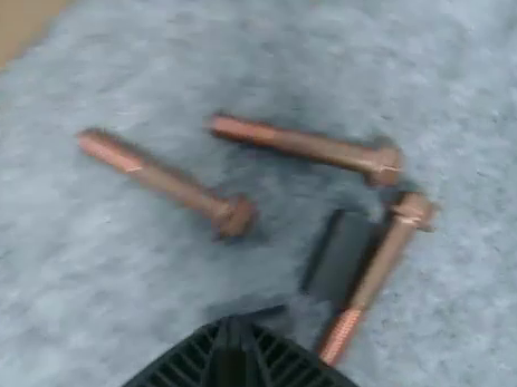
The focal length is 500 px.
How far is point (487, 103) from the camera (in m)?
0.203
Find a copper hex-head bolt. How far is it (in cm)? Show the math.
Location: (415, 211)
Endpoints: (324, 342), (425, 198)
Span in pixels = √((425 - 324)² + (342 - 198)²) = 176 px
Actual span ≈ 6.6 cm
Distance = focal length · actual span / span in pixels = 500 · 6.6 / 176 = 18.8 cm
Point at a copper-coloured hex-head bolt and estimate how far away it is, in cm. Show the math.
Location: (232, 214)
Endpoints: (78, 142), (249, 224)
Span in pixels = √((249 - 78)² + (224 - 142)²) = 190 px
Actual span ≈ 7.4 cm
Distance = focal length · actual span / span in pixels = 500 · 7.4 / 190 = 19.5 cm
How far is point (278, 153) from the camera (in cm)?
20.2
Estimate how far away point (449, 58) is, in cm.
20.4
